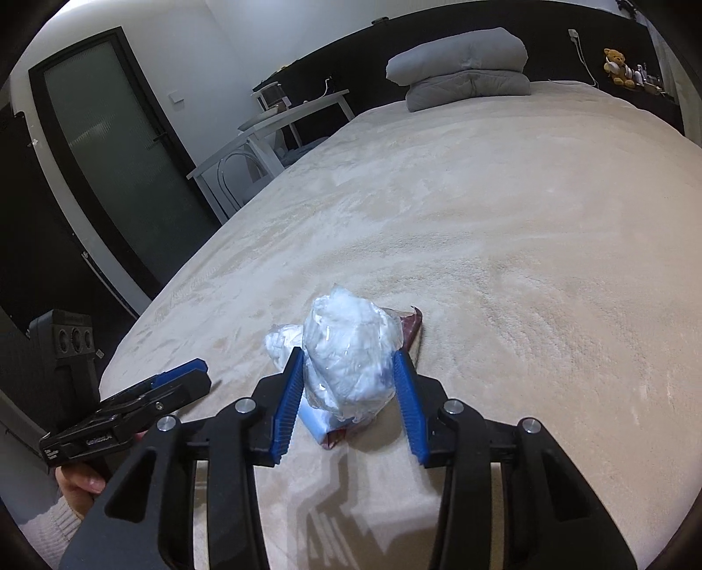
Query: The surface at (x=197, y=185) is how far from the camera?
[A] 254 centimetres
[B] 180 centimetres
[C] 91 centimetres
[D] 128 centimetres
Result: [D]
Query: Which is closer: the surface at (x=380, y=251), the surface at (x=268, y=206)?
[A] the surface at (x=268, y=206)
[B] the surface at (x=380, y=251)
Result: [B]
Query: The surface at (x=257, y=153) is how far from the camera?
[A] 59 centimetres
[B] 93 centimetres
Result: [B]
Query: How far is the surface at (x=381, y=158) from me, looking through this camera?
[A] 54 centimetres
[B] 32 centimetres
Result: [A]
